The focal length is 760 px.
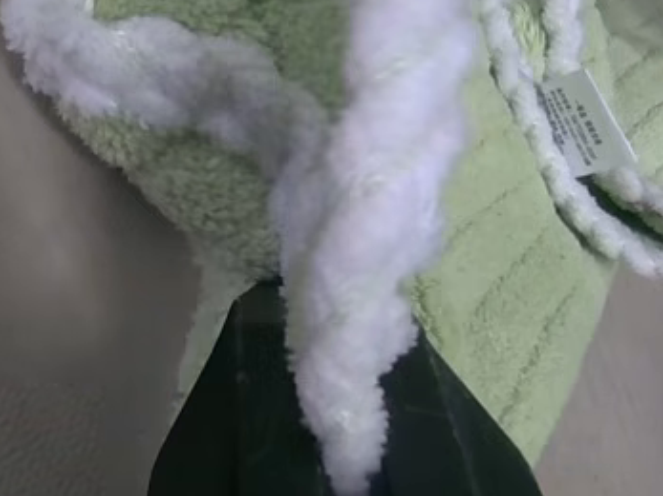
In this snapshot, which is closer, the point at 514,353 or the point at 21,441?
the point at 21,441

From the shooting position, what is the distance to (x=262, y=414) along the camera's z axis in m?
0.062

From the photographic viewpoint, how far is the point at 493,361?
0.380 feet

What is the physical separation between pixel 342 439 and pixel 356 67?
0.033 meters

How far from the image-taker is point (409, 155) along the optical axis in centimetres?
6.6

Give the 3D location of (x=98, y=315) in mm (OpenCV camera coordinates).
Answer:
(-28, 8, 89)

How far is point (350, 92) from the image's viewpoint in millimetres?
69

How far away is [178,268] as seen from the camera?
0.099 metres

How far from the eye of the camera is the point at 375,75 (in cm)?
6.9

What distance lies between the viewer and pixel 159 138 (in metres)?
0.086

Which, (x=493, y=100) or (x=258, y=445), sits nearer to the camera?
(x=258, y=445)

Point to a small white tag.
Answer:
(583, 117)

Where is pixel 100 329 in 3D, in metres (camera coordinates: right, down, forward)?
(-0.028, 0.010, 0.089)

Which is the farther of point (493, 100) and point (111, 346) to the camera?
point (493, 100)

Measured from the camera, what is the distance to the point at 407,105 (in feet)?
0.223

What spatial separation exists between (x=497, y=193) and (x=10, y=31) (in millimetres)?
84
